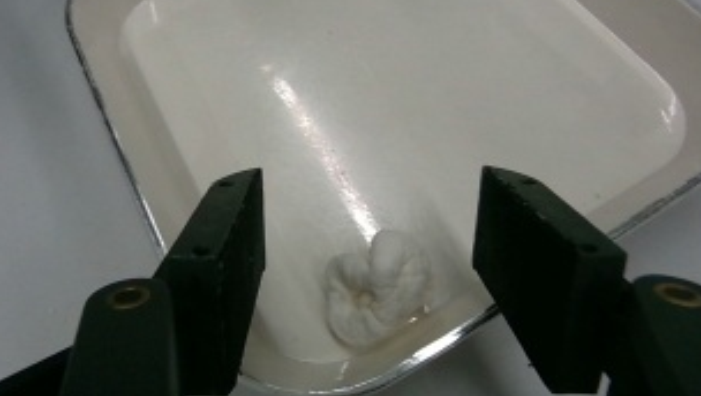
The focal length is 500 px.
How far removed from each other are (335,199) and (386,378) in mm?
49

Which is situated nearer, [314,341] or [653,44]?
[314,341]

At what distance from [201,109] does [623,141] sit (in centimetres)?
11.7

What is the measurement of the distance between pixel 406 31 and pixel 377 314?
0.088 meters

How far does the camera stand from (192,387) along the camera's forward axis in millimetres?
68

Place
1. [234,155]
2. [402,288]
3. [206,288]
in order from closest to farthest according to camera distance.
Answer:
[206,288]
[402,288]
[234,155]

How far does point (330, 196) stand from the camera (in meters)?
0.130

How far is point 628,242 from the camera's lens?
0.128 meters

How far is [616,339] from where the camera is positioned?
65 millimetres

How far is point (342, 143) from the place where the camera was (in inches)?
5.40

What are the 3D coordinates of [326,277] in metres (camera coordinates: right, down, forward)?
(-0.006, 0.019, 0.121)

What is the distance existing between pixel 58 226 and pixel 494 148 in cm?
11.8

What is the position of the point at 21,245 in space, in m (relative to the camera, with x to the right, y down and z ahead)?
(-0.087, 0.012, 0.128)

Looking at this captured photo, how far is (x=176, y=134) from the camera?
0.458 feet

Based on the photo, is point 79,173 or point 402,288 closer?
point 402,288

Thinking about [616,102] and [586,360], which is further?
[616,102]

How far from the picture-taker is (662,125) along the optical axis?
0.137m

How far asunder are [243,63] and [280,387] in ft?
0.314

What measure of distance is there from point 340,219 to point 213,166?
3.8cm

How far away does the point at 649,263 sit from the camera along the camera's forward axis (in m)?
0.125

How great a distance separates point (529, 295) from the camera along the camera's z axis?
0.078 metres

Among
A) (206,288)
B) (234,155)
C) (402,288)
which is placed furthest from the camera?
(234,155)

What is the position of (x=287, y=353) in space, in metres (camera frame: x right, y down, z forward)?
(-0.014, 0.035, 0.114)
